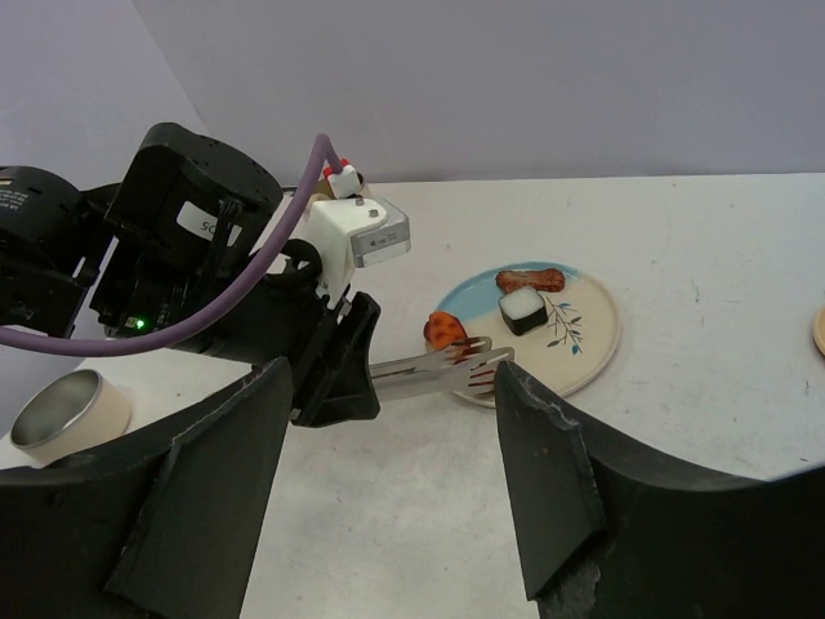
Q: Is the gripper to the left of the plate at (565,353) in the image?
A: Yep
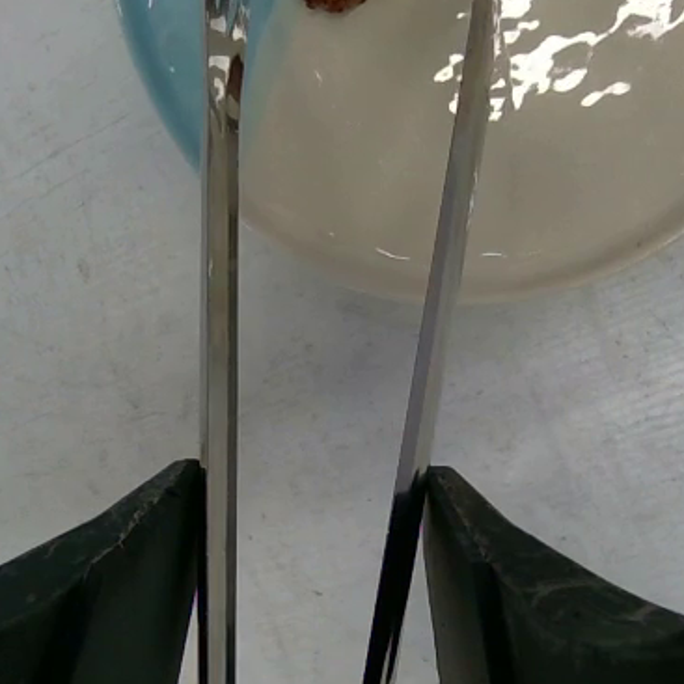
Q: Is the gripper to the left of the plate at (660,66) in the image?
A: Yep
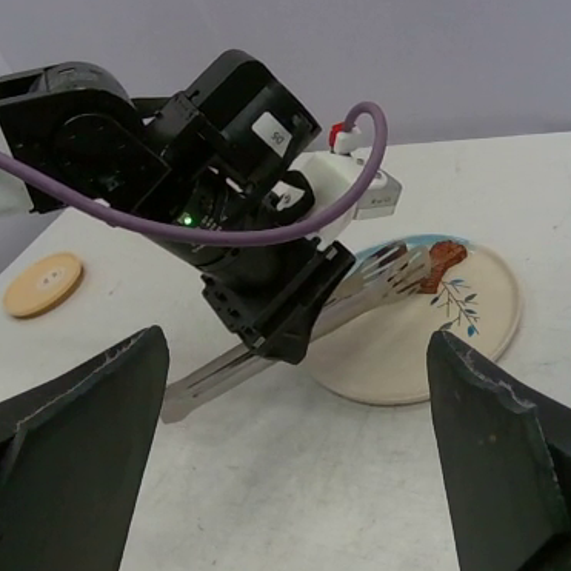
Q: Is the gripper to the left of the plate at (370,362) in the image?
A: Yep
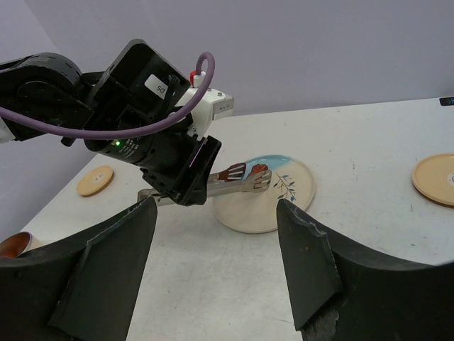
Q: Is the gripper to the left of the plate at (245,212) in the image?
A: Yep
